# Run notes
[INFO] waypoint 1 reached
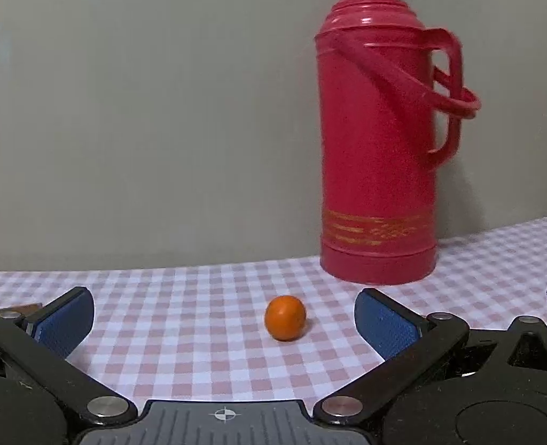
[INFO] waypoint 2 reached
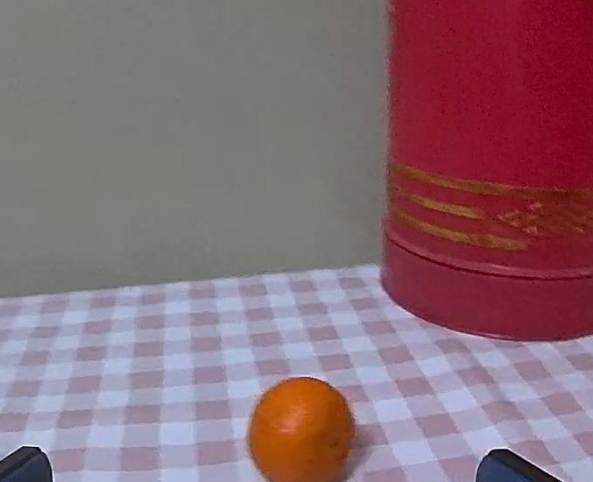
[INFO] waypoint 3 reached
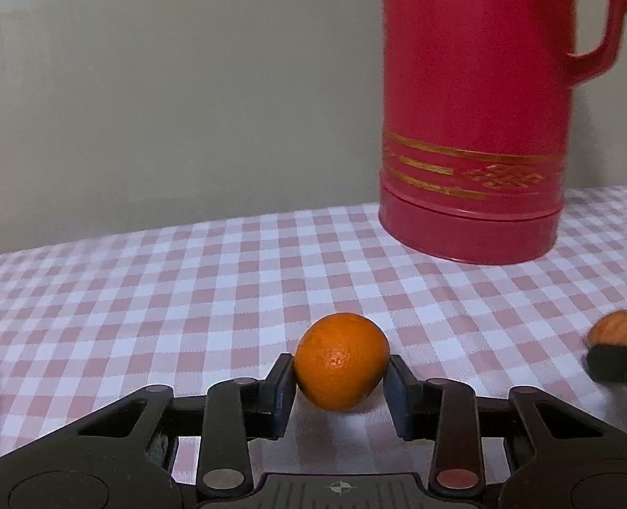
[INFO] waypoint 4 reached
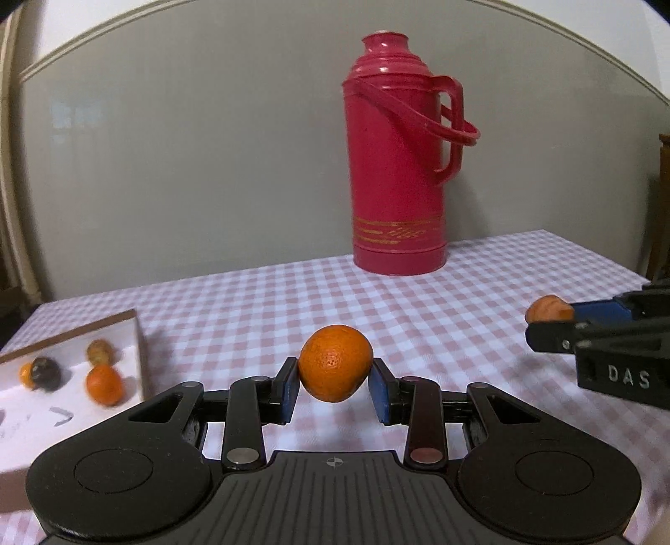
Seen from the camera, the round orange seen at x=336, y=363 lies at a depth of 5.2 inches.
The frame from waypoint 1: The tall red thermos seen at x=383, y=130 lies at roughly 15.9 inches from the camera.
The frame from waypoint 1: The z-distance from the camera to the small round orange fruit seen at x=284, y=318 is 13.0 inches.
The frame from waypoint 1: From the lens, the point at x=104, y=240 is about 21.0 inches away.
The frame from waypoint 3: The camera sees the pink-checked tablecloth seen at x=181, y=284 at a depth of 10.1 inches.
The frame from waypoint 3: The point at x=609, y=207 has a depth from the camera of 12.8 inches.
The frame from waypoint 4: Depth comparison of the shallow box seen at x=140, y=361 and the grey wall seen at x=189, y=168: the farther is the grey wall.
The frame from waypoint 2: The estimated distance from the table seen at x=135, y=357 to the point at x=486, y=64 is 8.5 inches.
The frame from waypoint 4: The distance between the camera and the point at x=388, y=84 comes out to 13.2 inches.
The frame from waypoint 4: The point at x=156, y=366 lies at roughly 11.2 inches from the camera.
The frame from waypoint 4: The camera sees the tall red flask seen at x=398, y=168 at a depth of 15.1 inches.
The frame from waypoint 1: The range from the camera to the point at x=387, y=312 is 4.8 inches.
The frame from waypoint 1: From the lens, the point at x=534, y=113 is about 23.4 inches away.
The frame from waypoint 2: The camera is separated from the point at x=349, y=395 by 10.7 inches.
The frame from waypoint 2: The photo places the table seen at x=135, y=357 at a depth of 12.1 inches.
